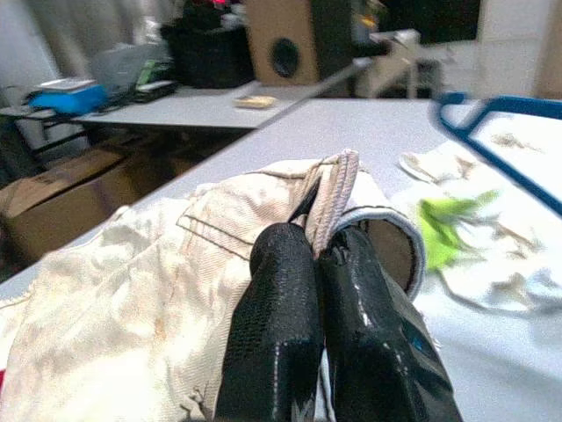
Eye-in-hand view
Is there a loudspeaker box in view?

Yes.

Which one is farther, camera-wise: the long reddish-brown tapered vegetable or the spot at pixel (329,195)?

Not visible.

